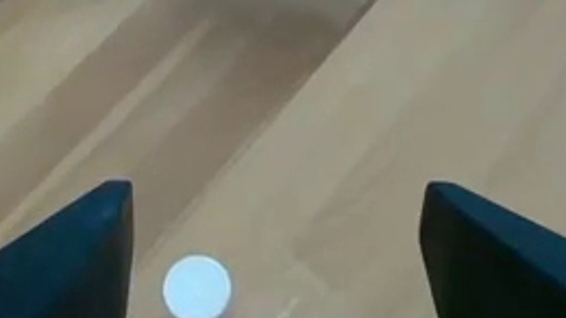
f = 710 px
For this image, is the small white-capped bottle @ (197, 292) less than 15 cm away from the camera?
Nope.
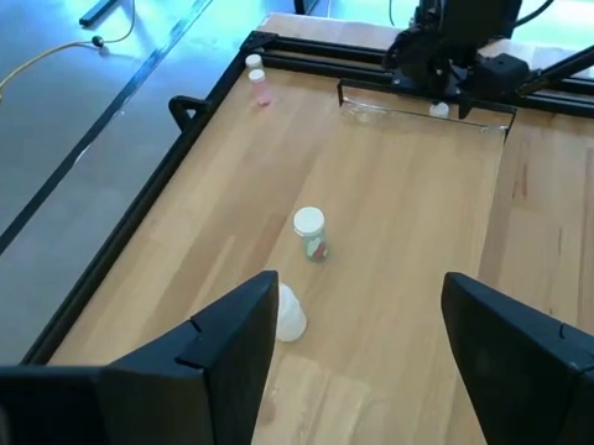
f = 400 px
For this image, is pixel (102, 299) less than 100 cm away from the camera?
Yep.
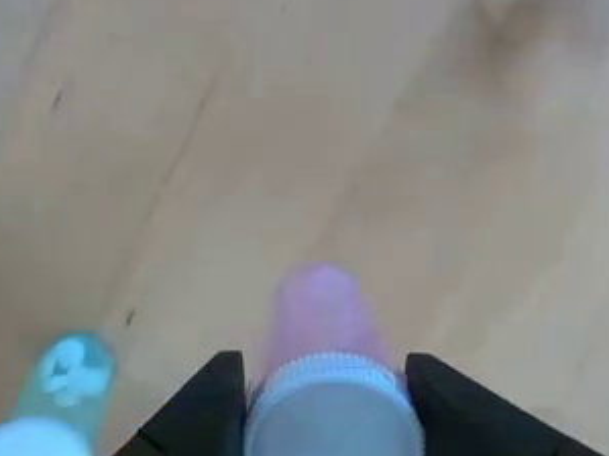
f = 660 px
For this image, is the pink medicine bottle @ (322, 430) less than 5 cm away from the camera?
Nope.
